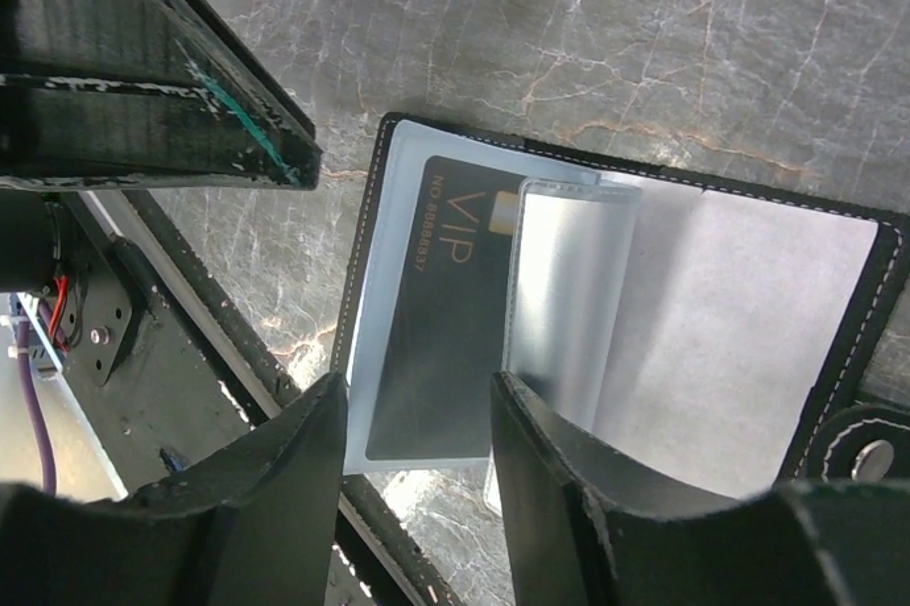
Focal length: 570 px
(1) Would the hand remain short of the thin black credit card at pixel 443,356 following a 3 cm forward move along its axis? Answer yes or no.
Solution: no
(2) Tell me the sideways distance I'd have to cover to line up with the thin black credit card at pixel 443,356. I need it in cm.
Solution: 0.7 cm right
